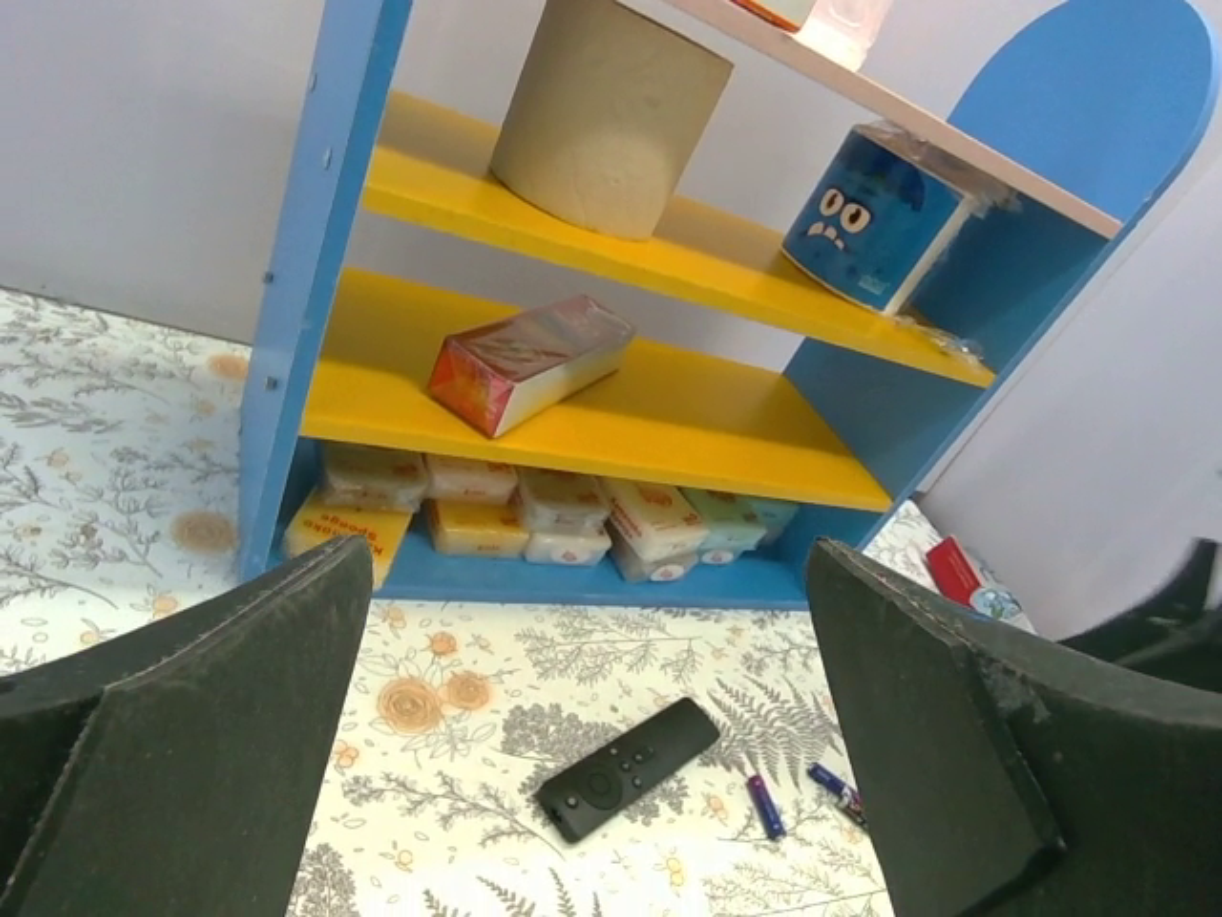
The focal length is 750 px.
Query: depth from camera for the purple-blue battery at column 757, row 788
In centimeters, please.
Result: 51.5 cm.
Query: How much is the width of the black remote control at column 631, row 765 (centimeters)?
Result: 3.7 cm.
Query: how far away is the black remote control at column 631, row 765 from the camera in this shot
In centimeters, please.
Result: 47.7 cm.
